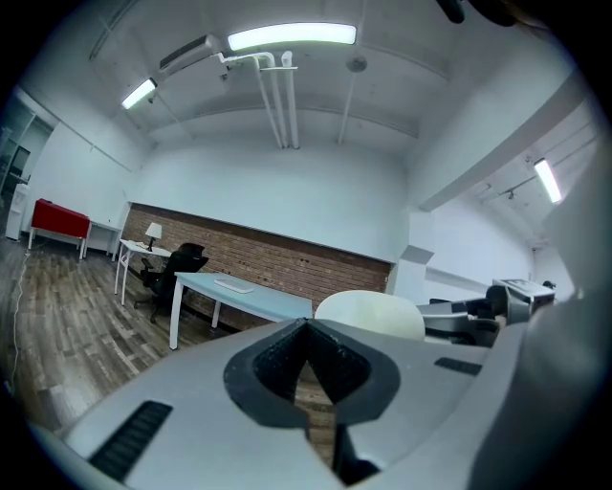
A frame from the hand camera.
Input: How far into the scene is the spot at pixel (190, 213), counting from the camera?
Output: Depth: 1884 millimeters.
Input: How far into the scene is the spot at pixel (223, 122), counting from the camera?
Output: Depth: 1940 millimeters.
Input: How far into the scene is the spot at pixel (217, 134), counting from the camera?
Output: Depth: 2194 millimeters.
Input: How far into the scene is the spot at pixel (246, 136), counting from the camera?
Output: Depth: 2122 millimeters.
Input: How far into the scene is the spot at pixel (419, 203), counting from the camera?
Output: Depth: 1519 millimeters.
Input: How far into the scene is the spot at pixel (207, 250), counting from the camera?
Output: Depth: 1906 millimeters.
